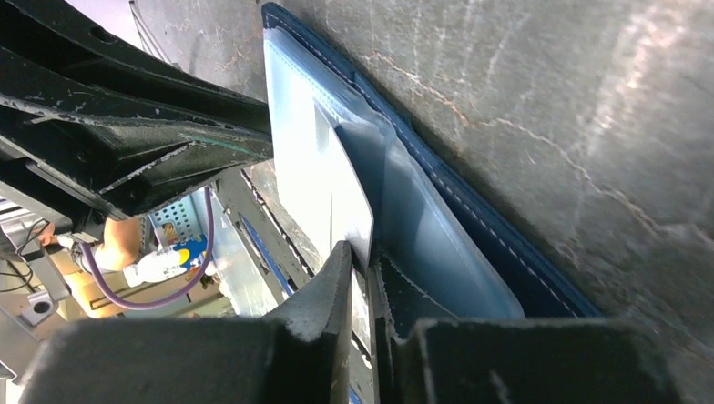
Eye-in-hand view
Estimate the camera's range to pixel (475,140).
0.093 metres
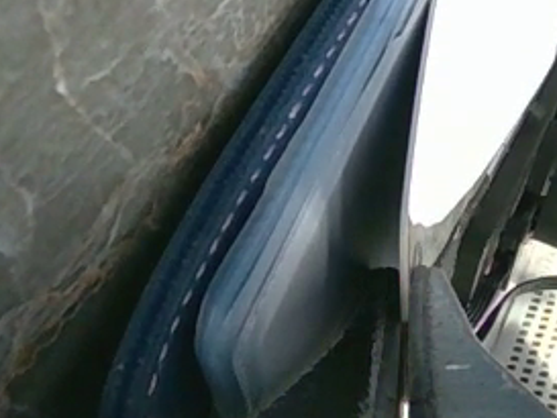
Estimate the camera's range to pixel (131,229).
0.086 metres
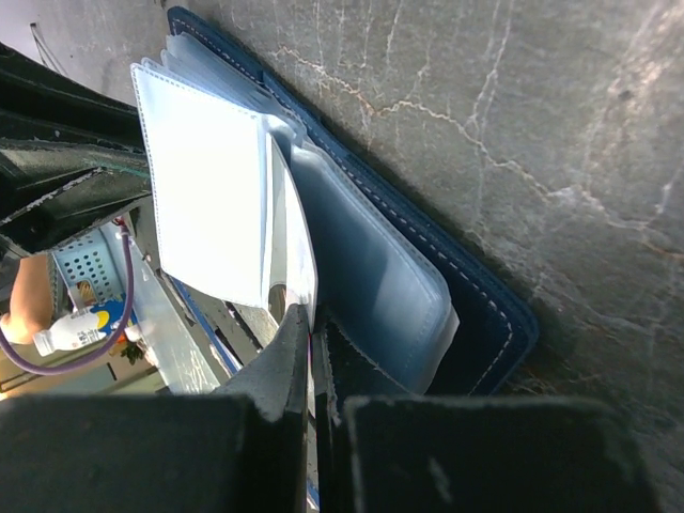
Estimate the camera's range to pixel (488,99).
0.079 metres
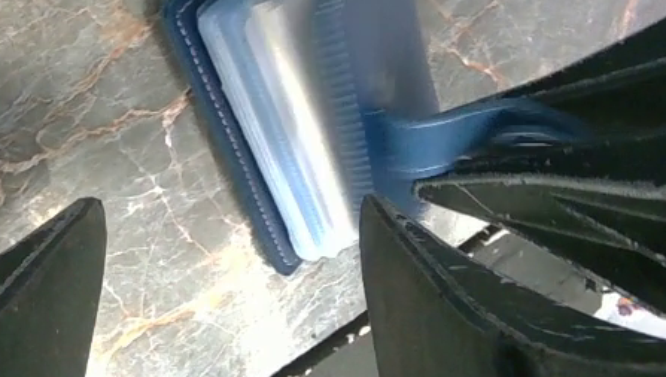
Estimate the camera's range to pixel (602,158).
0.160 metres
